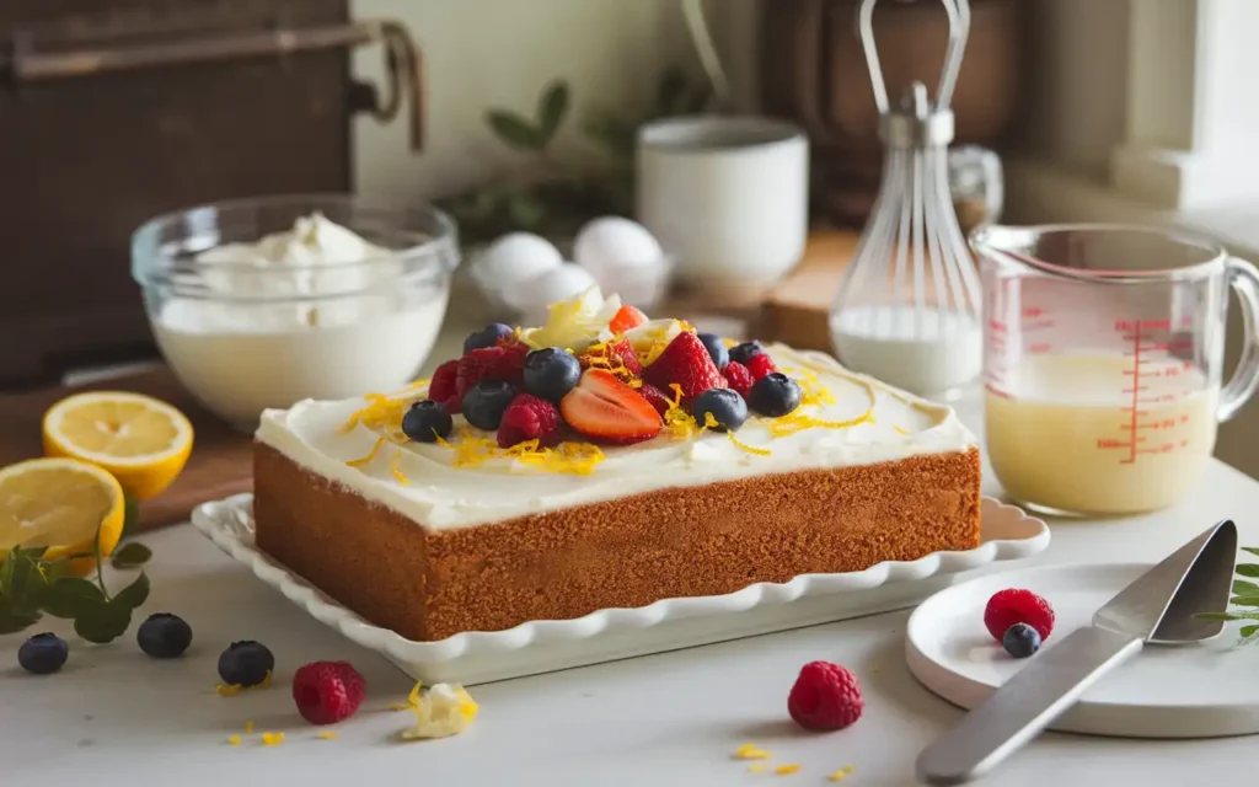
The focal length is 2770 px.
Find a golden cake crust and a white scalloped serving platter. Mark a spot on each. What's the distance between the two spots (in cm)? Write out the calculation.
Golden cake crust: pixel (607, 539), depth ≈ 107.7 cm
White scalloped serving platter: pixel (639, 621), depth ≈ 105.0 cm
Offset in the image plane ≈ 3.2 cm
Depth offset = 107.7 − 105.0 = 2.7 cm
Straight-line distance = √(offset in the image plane² + depth offset²) = √(3.2² + 2.7²) = 4.2 cm
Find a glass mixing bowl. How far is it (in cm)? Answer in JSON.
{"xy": [293, 296], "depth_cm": 135.5}
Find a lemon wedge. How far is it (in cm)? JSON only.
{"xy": [121, 437], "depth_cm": 126.4}
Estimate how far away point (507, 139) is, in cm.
177.2
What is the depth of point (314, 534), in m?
1.119
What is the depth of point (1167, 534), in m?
1.193
